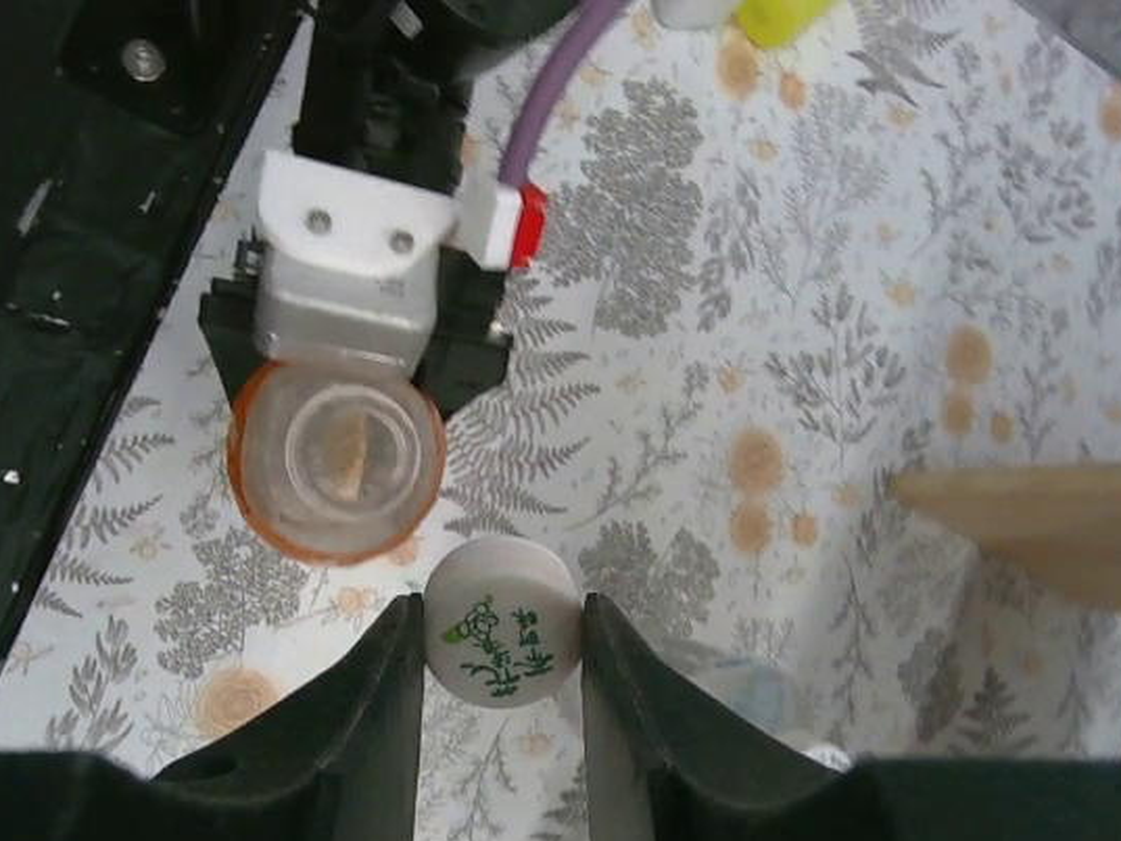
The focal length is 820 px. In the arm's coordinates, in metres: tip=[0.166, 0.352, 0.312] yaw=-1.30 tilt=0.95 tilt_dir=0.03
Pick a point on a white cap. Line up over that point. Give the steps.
White cap: pixel (502, 595)
Spot straight below the gripper: (506, 615)
Error right in the image ≈ -0.004 m
Error up in the image ≈ 0.004 m
Image right, in the arm's axes = (cos(yaw), sin(yaw)) = (cos(-1.30), sin(-1.30)) = (0.267, -0.964)
Image up, in the arm's axes = (-sin(yaw), cos(yaw)) = (0.964, 0.267)
Move = error right × image right + error up × image up = -0.004 × (0.267, -0.964) + 0.004 × (0.964, 0.267) = (0.003, 0.005) m
Goal = tip + move = (0.166, 0.352) + (0.003, 0.005) = (0.169, 0.357) m
Length of the move = √(0.003² + 0.005²) = 0.006 m
Lined up before moving (within 0.02 m)? 0.006 < 0.02, so yes
